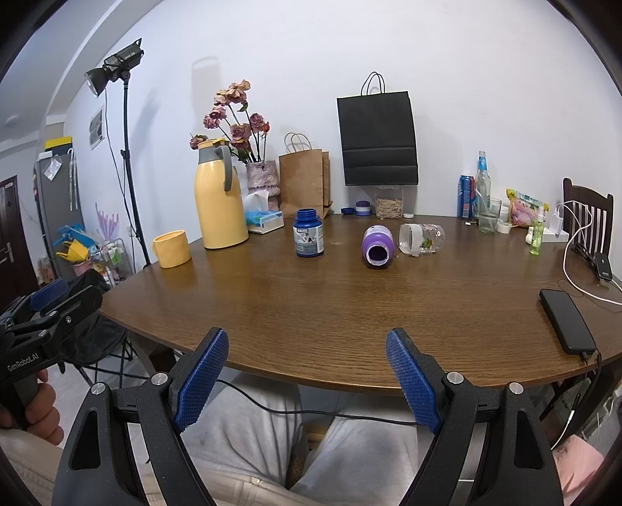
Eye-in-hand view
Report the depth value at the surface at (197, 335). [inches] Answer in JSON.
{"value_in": 11.8}
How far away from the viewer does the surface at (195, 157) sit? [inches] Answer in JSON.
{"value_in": 42.0}
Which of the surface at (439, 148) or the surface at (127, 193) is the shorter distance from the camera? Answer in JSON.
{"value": "surface at (439, 148)"}
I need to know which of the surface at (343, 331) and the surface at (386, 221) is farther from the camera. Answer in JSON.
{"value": "surface at (386, 221)"}
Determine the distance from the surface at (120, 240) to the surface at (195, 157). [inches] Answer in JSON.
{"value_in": 45.4}
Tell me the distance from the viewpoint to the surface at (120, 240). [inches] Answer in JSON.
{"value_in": 61.1}
